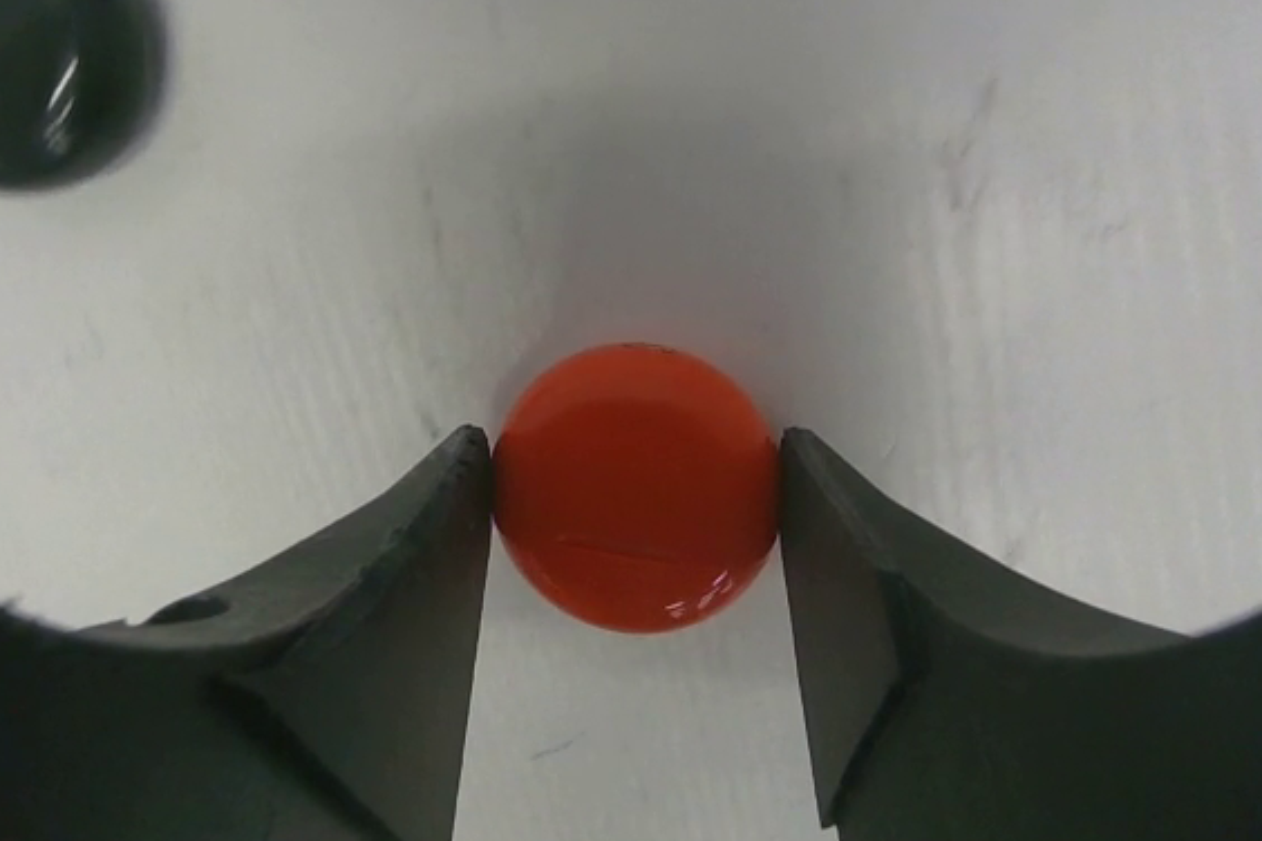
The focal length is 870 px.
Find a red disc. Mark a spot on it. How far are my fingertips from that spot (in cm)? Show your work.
Where the fingertips would meet: pixel (639, 447), depth ≈ 14.9 cm
Red disc: pixel (636, 461), depth ≈ 13.5 cm
Ahead = object depth - fingertip depth = 13.5 - 14.9 = -1.4 cm
Right of the fingertips ≈ 0.0 cm
Down from the fingertips ≈ 0.1 cm
Straight-line distance = √(ahead² + right² + down²) = √((-1.4)² + 0.0² + 0.1²) = 1.4 cm
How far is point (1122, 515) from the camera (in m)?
0.15
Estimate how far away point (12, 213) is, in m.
0.16
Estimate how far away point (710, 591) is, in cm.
13.9
